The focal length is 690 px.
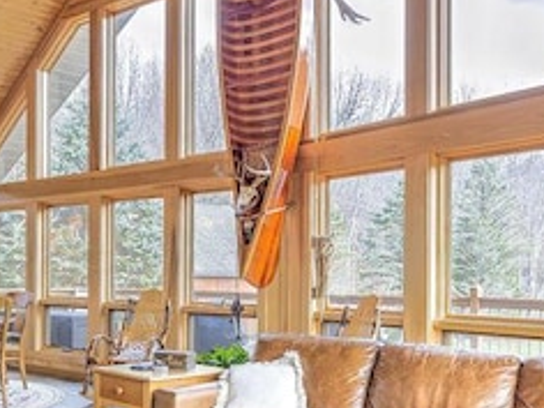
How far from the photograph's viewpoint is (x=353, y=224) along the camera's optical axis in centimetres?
577

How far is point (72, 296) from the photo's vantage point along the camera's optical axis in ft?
25.5

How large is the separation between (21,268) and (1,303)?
2590 mm

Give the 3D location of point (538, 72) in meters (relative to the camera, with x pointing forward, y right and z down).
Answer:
(4.97, 1.58, -0.80)

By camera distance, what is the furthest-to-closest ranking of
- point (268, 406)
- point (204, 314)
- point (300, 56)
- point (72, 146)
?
point (72, 146) > point (204, 314) > point (300, 56) > point (268, 406)

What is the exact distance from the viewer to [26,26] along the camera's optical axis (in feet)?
26.2

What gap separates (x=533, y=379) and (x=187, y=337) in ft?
13.0

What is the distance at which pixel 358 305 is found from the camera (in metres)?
5.59

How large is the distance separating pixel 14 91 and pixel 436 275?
5.79m

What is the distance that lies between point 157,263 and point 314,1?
291cm

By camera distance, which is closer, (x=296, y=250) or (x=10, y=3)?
(x=296, y=250)

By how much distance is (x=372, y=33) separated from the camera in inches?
231

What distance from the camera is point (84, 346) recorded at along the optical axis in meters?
7.60

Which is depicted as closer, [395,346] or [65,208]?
[395,346]

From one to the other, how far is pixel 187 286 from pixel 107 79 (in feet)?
8.50

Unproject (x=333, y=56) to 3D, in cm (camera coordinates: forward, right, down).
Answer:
(601, 43, -118)

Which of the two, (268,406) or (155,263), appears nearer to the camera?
(268,406)

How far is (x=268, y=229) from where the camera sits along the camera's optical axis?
18.9 ft

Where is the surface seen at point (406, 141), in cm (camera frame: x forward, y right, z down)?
(537, 89, -42)

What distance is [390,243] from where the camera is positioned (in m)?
5.55

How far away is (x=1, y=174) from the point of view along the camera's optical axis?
8.64 m

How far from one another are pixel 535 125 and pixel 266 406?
250cm

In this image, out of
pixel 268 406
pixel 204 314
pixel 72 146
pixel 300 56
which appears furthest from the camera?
pixel 72 146
